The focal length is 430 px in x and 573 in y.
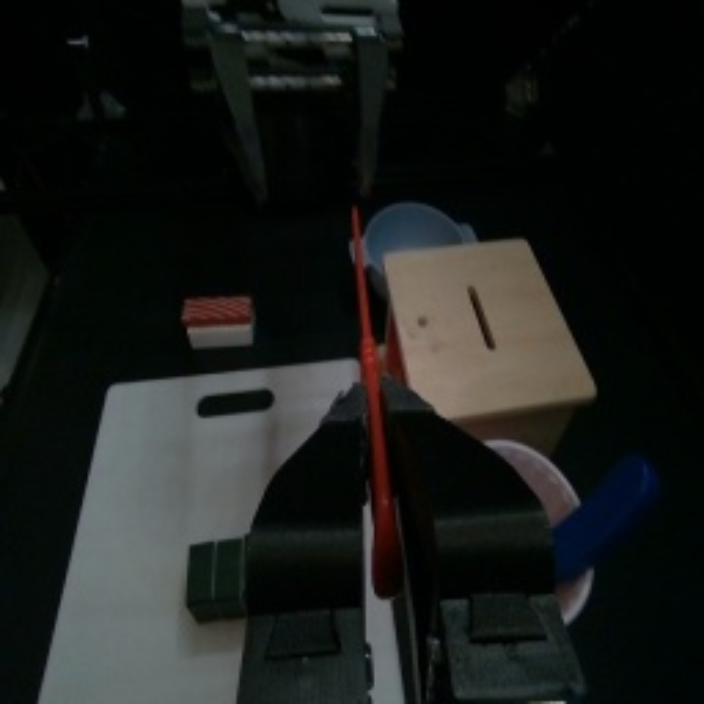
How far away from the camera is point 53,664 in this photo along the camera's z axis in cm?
32.3

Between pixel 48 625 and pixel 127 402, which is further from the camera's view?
pixel 127 402

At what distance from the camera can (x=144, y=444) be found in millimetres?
423

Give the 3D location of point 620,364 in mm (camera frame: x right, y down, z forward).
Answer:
(318, 10, 512)

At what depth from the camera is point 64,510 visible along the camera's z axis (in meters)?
0.386

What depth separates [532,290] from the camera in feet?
1.274

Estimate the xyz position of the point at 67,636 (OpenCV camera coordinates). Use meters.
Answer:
(-0.225, 0.166, 0.333)

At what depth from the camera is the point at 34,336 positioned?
1.597 feet

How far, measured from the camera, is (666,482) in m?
0.434

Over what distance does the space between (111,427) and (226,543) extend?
0.591 ft

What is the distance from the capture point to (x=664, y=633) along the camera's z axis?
14.13 inches

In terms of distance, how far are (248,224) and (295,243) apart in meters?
0.074

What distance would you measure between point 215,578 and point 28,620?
0.158 m

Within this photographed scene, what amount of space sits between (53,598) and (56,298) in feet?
0.947

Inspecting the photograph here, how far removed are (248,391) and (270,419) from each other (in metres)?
0.037

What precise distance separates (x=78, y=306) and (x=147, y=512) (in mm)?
245

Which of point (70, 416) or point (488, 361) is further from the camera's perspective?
point (70, 416)

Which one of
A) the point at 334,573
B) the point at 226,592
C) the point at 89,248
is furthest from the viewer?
the point at 89,248

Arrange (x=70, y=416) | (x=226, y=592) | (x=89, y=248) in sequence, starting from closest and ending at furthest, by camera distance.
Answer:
1. (x=226, y=592)
2. (x=70, y=416)
3. (x=89, y=248)

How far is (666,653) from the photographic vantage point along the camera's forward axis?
352 millimetres

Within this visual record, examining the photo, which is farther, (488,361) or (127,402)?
(127,402)

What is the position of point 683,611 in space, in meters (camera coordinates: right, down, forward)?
(0.285, 0.168, 0.369)

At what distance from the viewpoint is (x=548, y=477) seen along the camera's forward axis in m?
0.310
